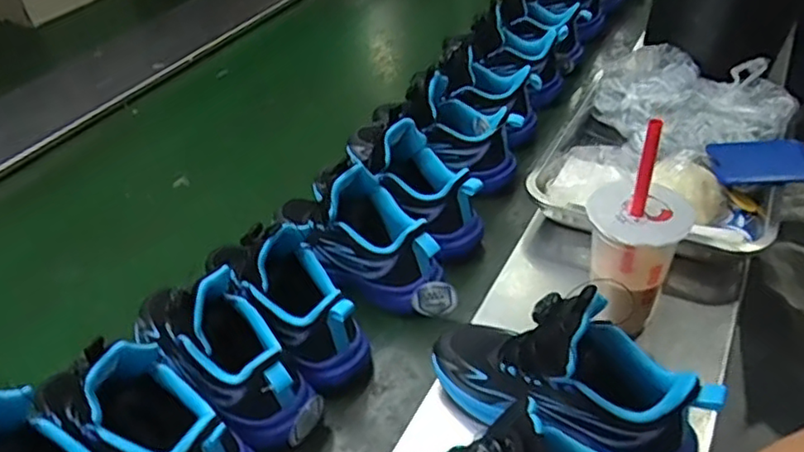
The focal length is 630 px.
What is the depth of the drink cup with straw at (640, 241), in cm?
56.5
